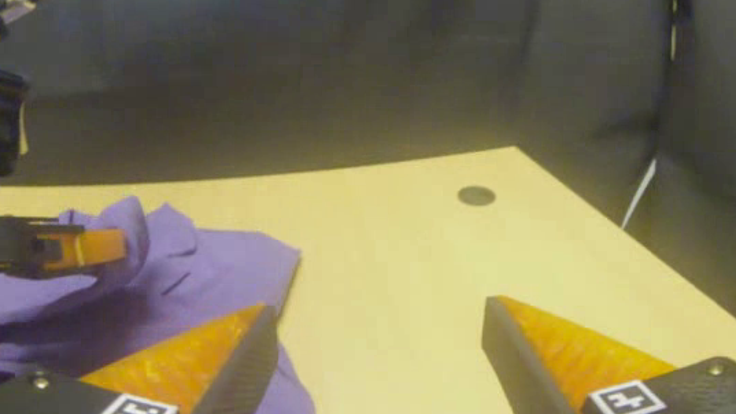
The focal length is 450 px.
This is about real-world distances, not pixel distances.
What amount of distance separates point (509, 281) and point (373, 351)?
0.513 feet

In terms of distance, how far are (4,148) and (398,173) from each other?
51.7cm

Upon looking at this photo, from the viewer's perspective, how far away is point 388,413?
0.293 m

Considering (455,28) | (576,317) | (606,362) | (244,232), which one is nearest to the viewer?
(606,362)

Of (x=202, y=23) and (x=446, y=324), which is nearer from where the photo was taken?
(x=446, y=324)

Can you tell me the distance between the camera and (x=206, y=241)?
17.99 inches

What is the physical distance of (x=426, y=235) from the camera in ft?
1.620

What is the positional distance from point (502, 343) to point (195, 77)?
21.51 inches

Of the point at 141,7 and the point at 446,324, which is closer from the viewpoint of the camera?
the point at 446,324

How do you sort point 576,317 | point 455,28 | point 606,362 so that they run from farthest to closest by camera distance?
point 455,28
point 576,317
point 606,362

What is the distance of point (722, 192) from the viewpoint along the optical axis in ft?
1.903

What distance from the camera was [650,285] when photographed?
1.255 ft

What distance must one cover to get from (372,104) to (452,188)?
0.179 metres

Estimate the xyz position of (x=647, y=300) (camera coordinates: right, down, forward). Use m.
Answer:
(0.269, 0.122, 0.365)

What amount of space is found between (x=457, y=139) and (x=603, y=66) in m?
0.288

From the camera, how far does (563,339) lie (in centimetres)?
11.9

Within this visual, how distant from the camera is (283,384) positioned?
1.010ft

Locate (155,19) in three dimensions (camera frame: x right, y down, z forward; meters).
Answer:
(-0.285, -0.264, 0.482)

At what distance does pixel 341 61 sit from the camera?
570mm

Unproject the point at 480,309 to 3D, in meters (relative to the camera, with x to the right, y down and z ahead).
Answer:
(0.100, 0.110, 0.388)

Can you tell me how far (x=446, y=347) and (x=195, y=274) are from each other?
9.49 inches

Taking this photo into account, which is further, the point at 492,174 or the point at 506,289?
the point at 492,174

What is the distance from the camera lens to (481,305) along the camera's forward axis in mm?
392
